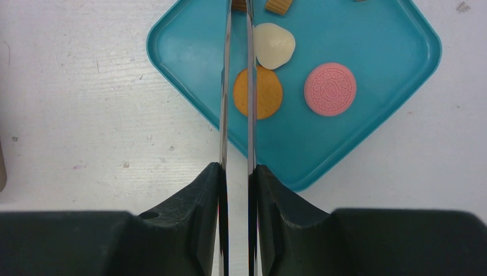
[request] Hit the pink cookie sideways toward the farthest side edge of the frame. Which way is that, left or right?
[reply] left
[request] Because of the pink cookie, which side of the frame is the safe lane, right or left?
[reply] left
